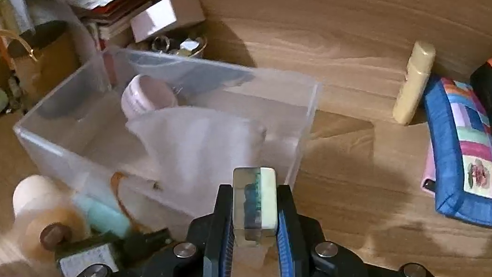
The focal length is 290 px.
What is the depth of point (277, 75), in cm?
26.7
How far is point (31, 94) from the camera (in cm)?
30.4
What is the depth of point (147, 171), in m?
0.27
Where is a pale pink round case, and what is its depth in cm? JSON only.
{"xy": [146, 98], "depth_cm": 27.2}
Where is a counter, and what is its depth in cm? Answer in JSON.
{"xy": [396, 187], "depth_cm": 25.5}
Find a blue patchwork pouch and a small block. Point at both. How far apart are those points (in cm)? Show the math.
Blue patchwork pouch: pixel (475, 159), depth ≈ 19.4 cm
Small block: pixel (256, 206), depth ≈ 10.2 cm
Gap across the image ≈ 19.4 cm
Depth gap = 19.4 - 10.2 = 9.2 cm
Straight-line distance = √(gap across the image² + depth gap²) = √(19.4² + 9.2²) = 21.5 cm
